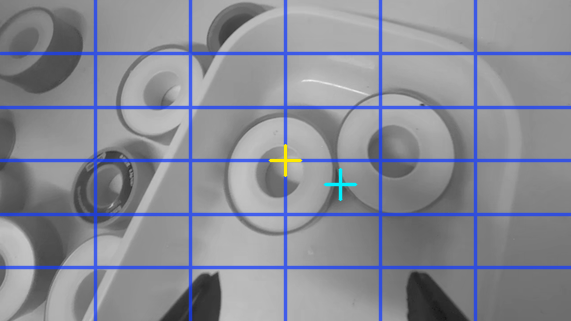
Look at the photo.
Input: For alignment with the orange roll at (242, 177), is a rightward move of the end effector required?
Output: Nope
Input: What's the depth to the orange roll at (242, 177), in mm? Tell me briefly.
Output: Along the camera's viewing axis, the orange roll at (242, 177) is 190 millimetres out.
